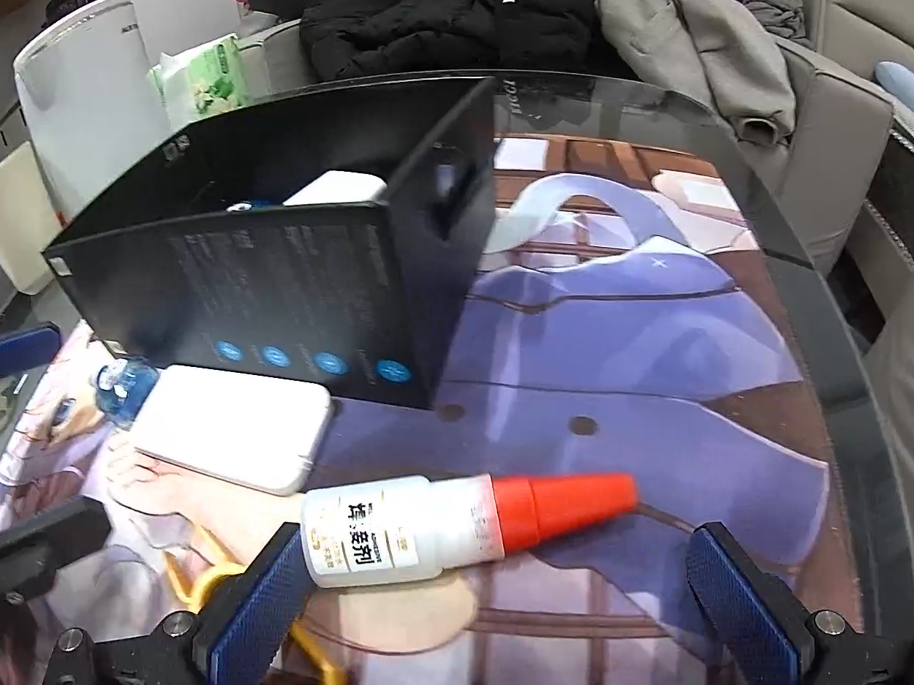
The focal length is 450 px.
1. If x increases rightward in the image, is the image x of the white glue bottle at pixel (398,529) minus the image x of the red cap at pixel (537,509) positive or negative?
Negative
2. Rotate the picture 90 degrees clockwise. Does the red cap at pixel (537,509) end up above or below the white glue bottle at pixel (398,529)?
Below
